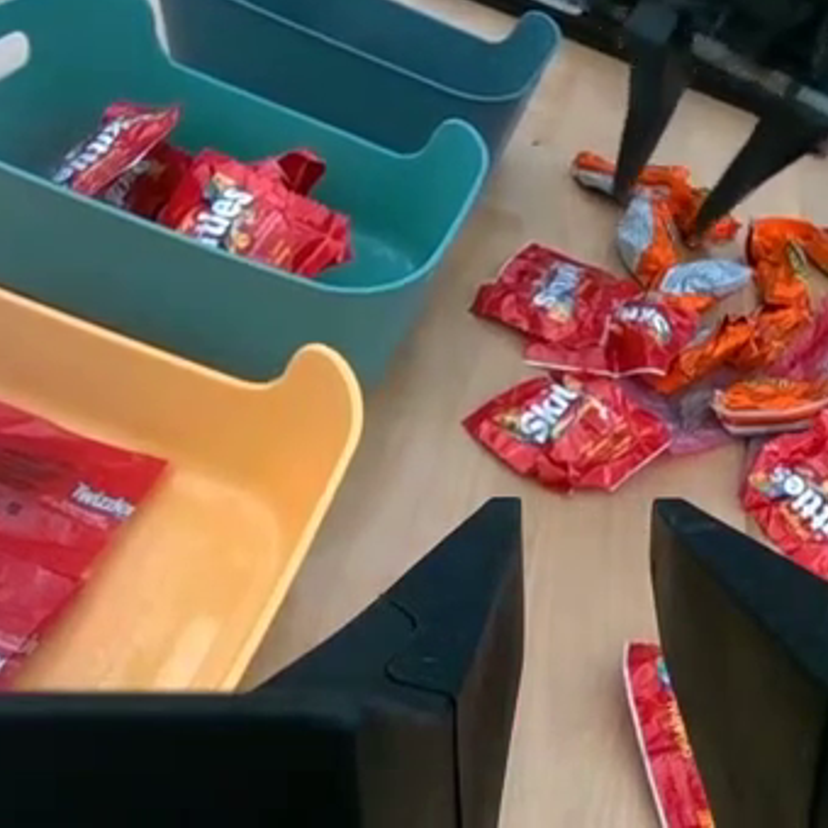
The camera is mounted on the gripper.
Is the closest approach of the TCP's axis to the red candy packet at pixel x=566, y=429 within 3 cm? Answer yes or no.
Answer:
no
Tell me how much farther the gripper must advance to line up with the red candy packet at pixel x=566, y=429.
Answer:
roughly 22.0 cm
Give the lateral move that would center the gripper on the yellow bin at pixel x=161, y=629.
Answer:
left 12.5 cm
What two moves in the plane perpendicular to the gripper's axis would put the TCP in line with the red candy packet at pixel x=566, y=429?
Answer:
right 0.5 cm, down 7.4 cm
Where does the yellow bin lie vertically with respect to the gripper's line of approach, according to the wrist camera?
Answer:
down 9.6 cm
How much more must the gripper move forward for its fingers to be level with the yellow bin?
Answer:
roughly 10.8 cm
